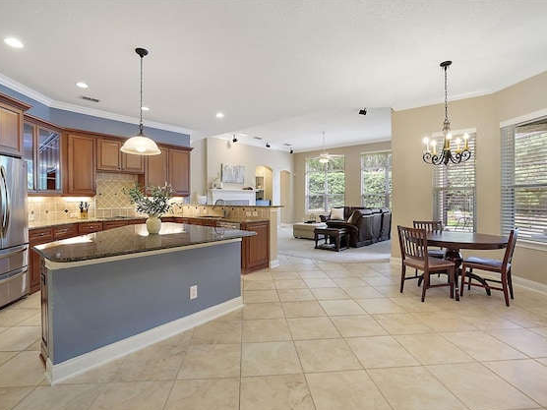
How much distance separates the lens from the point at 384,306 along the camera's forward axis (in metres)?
3.23

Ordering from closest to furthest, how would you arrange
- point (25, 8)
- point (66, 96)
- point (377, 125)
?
point (25, 8) < point (66, 96) < point (377, 125)

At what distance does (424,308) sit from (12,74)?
579 centimetres

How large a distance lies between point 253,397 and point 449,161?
4.22m

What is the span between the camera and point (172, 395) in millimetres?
1772

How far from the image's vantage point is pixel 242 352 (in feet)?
7.45

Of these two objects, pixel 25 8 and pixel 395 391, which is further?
pixel 25 8

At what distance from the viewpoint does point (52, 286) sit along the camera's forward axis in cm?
193

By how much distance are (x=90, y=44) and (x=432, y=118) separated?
5.00 metres

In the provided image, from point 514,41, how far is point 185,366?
444cm

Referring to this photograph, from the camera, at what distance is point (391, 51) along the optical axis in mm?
3080

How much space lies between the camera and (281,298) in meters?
3.48

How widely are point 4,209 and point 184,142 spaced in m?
3.90

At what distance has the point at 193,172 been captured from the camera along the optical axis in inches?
306

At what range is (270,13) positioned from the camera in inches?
95.3

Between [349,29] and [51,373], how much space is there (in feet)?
12.1

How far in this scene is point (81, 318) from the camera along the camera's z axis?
2045 mm

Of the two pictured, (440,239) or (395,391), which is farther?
(440,239)

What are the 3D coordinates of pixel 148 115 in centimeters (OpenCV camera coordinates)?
(-241, -172, 536)

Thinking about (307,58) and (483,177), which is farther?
(483,177)

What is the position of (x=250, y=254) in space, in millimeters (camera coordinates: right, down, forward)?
(-378, 807, 4571)

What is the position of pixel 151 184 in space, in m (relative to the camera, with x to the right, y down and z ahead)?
(-2.44, -0.41, 5.60)

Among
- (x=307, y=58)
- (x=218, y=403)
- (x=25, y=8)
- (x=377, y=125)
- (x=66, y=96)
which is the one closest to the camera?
(x=218, y=403)
